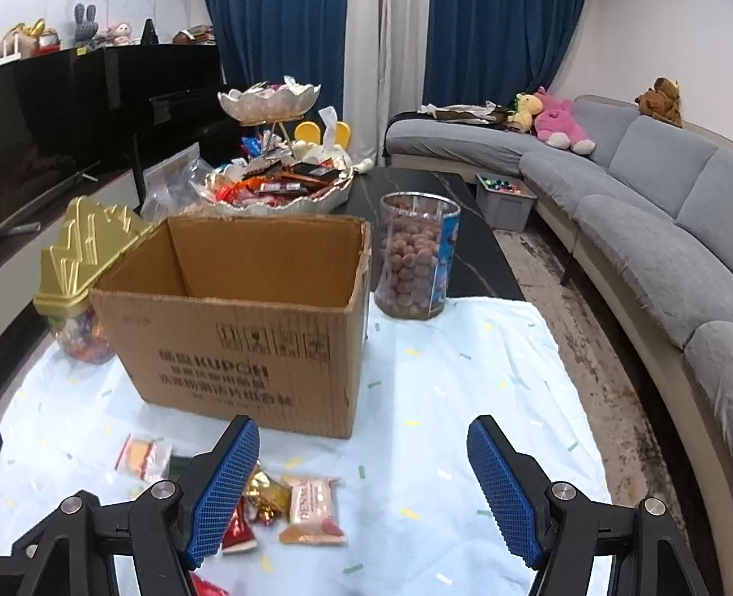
est. distance pixel (x=163, y=231) to the pink-white snack packet @ (x=313, y=508) = 13 inches
estimated depth of pixel (x=416, y=116) = 79 inches
Euclidean pixel (x=366, y=233)–pixel (x=416, y=116) = 81 inches
camera depth of the pink-white snack packet @ (x=313, y=508) = 9 inches
pixel (x=259, y=193) depth = 20 inches
distance between pixel (x=303, y=353) and pixel (x=235, y=533) = 6 inches
viewer distance to pixel (x=163, y=231) = 13 inches
